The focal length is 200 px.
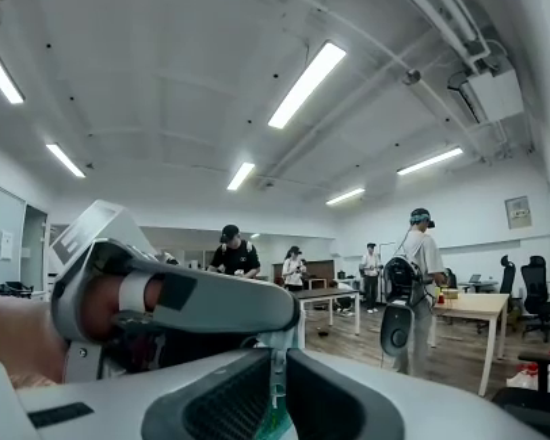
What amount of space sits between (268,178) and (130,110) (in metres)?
3.30

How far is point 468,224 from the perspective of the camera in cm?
318.0

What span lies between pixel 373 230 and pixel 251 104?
4.29 metres

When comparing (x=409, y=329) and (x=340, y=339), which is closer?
(x=409, y=329)

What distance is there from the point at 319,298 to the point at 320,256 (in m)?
3.63

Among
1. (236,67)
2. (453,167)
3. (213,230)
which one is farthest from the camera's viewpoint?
(213,230)

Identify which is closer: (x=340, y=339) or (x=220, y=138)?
(x=340, y=339)

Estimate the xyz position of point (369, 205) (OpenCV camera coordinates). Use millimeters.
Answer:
(2655, -463, 5491)

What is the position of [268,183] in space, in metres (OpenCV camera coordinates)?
(-0.166, -0.992, 5.524)

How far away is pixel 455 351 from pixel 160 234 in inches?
255.43

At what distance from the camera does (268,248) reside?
605.6cm

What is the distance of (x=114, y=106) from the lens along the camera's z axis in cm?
281.7

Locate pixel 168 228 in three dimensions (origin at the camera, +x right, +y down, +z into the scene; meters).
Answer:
(-2.611, 0.157, 4.715)

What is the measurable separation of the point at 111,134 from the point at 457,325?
748.3 centimetres

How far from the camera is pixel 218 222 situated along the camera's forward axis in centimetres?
519.7

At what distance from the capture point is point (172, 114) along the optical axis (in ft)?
10.70

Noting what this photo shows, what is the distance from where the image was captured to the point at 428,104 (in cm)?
247.8

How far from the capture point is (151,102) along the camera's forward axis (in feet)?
9.58

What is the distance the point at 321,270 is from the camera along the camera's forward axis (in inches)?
229.32

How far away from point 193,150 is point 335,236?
469.7 centimetres

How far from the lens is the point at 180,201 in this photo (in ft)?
16.03

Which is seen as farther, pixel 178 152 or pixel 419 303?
pixel 178 152

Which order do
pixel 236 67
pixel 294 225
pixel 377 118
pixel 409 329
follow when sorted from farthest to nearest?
pixel 294 225
pixel 377 118
pixel 236 67
pixel 409 329
